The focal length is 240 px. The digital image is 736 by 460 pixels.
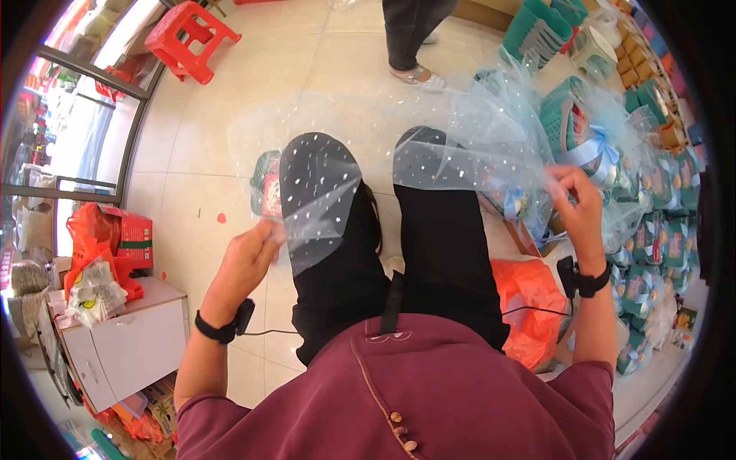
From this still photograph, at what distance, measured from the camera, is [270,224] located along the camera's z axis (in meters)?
0.301

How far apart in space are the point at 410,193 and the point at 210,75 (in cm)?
125.4

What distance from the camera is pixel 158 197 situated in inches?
38.04

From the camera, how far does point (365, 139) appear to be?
785 millimetres

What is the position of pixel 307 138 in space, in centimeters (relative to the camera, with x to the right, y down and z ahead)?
(-7.9, -15.3, 37.8)

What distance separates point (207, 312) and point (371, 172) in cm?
65.6

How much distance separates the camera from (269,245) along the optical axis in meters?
0.308

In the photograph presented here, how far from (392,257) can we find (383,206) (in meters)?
0.181

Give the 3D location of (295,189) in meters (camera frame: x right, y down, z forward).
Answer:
(-0.096, -0.064, 0.375)

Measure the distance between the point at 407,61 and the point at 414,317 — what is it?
0.773m

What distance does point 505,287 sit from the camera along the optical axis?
58.4 cm

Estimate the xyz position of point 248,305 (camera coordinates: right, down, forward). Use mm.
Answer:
(-170, 126, 343)

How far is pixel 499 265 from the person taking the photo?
25.30 inches

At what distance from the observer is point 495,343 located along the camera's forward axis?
315 millimetres

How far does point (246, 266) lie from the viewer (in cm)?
27.8

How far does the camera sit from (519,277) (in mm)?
531

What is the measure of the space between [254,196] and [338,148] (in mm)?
478
